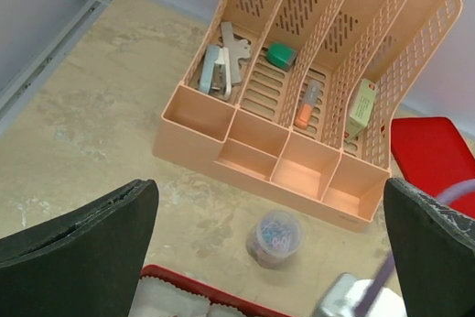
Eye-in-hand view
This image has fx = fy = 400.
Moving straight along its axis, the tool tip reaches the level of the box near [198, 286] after 7.2 cm.
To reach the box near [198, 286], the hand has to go left.
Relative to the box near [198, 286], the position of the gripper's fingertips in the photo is higher.
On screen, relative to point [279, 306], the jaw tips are higher.
